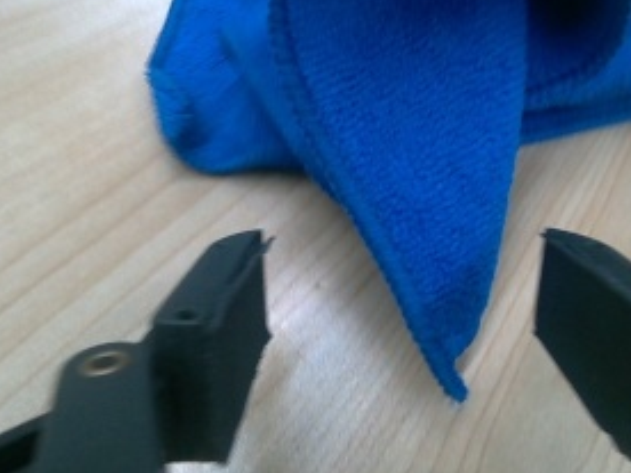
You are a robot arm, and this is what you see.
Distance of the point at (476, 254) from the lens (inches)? 5
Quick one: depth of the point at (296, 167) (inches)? 6
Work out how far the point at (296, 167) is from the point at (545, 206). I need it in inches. 3
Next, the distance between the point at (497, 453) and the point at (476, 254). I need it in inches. 2
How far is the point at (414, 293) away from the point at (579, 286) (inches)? 2
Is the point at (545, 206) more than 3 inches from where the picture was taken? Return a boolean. true
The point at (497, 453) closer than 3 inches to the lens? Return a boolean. false
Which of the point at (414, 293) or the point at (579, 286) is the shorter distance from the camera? point at (579, 286)
